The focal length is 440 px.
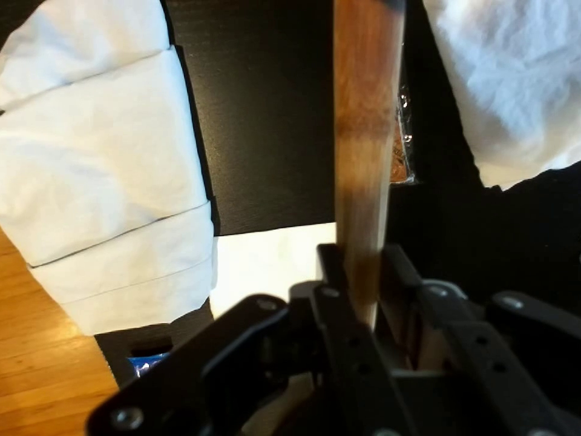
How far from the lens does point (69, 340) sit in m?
1.354

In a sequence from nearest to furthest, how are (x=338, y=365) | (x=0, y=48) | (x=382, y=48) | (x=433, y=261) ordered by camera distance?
(x=338, y=365) < (x=382, y=48) < (x=0, y=48) < (x=433, y=261)

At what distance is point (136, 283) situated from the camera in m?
0.428

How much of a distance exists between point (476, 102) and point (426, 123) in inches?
1.85

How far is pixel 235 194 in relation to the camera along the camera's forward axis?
44.9 centimetres

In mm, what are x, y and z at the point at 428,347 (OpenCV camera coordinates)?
(36, 34, 117)

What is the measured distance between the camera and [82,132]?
1.314 feet

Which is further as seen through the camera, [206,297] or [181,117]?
[206,297]

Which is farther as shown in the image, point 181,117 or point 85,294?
point 85,294

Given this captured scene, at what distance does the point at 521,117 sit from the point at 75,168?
410mm

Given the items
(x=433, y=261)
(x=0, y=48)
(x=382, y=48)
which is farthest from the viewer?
(x=433, y=261)

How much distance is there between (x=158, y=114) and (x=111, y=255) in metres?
0.143

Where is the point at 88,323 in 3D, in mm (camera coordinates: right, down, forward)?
(-208, 108, 451)

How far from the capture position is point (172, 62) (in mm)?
390

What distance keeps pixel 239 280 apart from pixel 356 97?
0.371 metres

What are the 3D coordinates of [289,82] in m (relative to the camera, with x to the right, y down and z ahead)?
(-0.001, -0.126, 0.415)

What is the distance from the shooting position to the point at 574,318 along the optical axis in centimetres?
11.6

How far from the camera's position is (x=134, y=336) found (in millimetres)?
493

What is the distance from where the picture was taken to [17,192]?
414mm

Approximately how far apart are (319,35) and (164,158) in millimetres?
180

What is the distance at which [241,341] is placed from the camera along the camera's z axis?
0.344ft

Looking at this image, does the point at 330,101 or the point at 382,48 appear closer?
the point at 382,48

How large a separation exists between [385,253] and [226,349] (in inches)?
3.09
